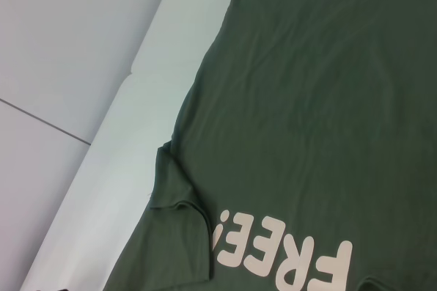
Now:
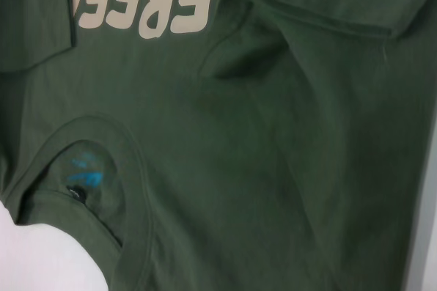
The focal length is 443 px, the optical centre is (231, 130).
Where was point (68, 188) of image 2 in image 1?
out of view
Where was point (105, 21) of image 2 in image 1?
[242, 263]
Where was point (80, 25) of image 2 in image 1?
[218, 260]
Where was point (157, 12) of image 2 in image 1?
[294, 269]
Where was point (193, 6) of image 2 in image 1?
[330, 275]
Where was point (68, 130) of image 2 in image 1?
out of view
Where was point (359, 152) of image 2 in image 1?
out of view
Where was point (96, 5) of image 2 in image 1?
[235, 246]
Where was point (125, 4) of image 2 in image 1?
[263, 253]
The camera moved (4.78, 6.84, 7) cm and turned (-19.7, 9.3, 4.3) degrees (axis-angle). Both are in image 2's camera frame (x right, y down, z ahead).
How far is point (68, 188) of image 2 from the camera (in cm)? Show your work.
In image 1: out of view, so can't triangulate
Depth by eye ≈ 35.5 cm
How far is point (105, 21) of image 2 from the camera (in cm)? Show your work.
In image 1: (242, 263)
Lens distortion: small
With the camera's turn undone = (242, 263) rotated by (19.7, -9.3, -4.3) degrees = (174, 109)
Parallax in y = 109 - 21 = 88 px
Pixels from centre = 109 - 130 = -21 px
Depth = (focal length × move down - pixels from centre × move ahead) / parallax = (443 × 6.84 - (-21) × 7) / 88 = (3030.12 - (-147)) / 88 = 3177.12 / 88 = 36.1 cm
